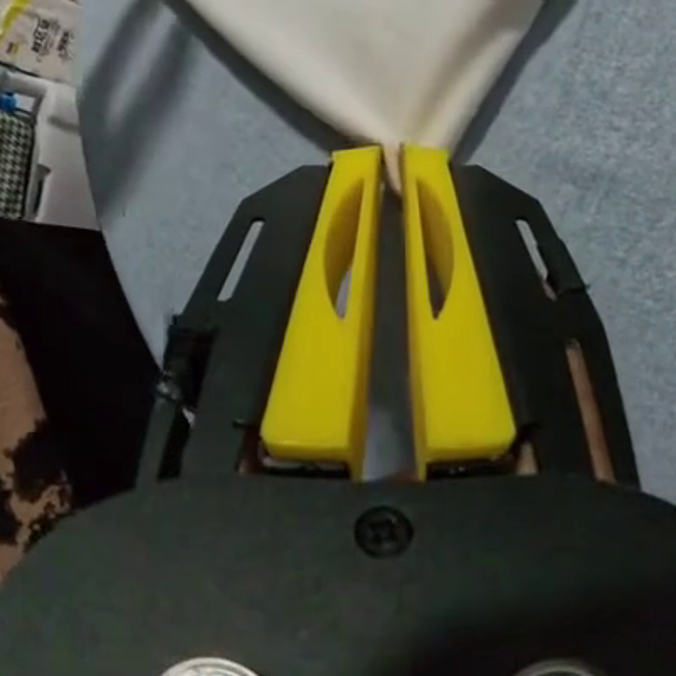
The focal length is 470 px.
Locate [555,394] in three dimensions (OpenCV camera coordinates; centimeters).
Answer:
(3.3, 1.0, 7.0)

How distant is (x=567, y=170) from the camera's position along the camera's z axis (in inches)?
5.84

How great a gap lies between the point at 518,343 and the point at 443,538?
3.6 cm

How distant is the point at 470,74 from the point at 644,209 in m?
0.084

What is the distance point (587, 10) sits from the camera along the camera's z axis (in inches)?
5.12

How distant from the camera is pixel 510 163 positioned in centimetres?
15.9

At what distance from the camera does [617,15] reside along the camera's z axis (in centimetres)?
12.5

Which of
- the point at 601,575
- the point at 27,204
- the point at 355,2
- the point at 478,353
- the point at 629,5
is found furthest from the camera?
the point at 27,204

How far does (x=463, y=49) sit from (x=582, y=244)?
8.8 cm

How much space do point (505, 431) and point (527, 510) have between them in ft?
0.051

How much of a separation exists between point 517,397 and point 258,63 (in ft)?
0.651

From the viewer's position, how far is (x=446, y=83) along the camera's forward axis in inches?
6.17

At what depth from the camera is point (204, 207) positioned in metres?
0.238

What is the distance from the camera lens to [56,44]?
1321 mm

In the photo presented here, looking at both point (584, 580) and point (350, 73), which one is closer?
point (584, 580)

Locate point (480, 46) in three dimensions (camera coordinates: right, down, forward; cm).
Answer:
(5.4, -10.9, 14.8)

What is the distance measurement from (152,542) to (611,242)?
15.9 cm

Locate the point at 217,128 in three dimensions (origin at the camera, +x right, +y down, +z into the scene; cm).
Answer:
(-6.7, -10.7, 22.8)

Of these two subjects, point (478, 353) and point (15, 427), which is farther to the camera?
point (15, 427)

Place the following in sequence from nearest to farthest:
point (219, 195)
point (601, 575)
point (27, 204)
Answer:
point (601, 575) → point (219, 195) → point (27, 204)

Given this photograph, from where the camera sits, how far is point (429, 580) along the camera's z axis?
0.170 feet

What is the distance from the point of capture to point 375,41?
166mm

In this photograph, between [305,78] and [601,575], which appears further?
[305,78]
